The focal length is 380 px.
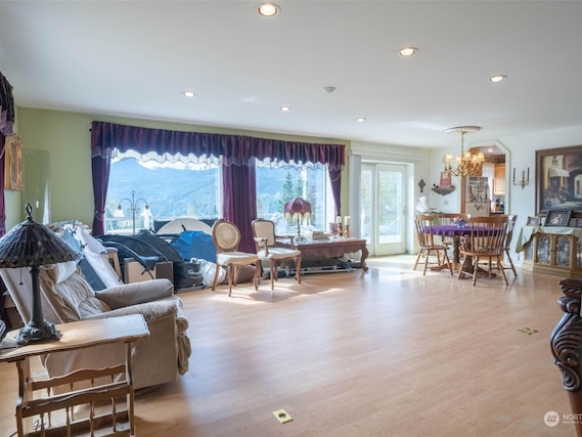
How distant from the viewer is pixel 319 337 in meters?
3.14

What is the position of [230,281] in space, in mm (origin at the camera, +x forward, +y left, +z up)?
(4597, 736, -773)

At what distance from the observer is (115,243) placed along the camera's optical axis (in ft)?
14.6

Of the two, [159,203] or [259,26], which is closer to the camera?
[259,26]

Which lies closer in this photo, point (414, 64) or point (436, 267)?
point (414, 64)

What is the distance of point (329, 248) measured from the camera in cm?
567

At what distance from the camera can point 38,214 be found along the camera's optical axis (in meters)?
4.16

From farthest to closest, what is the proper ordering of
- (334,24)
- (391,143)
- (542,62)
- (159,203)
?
(391,143) > (159,203) > (542,62) > (334,24)

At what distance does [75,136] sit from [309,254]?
3.44 meters

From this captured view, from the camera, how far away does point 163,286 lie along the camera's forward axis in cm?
287

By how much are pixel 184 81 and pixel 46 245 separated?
90.4 inches

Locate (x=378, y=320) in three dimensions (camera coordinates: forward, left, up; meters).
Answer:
(3.54, -0.83, -0.96)

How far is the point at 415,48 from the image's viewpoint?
8.84ft

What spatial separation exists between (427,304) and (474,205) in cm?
413

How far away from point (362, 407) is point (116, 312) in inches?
58.3

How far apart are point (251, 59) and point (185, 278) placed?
9.79ft

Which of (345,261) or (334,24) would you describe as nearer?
(334,24)

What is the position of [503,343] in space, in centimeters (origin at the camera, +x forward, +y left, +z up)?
(297, -168, -99)

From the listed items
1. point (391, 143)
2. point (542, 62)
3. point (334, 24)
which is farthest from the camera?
point (391, 143)

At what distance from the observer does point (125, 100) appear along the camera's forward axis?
4.12 meters

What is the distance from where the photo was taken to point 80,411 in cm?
209

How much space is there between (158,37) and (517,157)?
611cm

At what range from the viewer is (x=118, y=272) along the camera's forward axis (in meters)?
4.22
